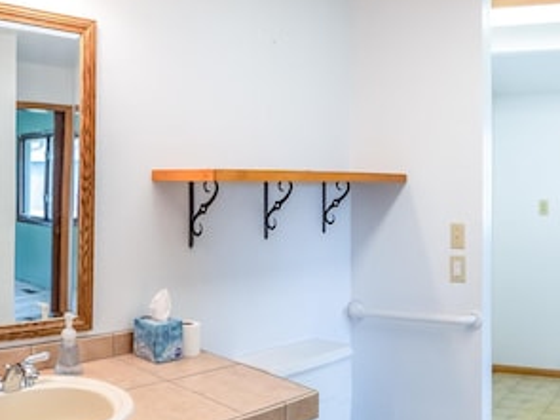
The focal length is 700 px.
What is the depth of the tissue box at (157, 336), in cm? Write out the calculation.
Edge pixels: (132, 339), (182, 339)
Physical span ≈ 15.3 cm
Span in pixels = 182 − 132 = 50 px
Depth = focal length × physical span / span in pixels = 700 × 15.3 / 50 = 214.2 cm
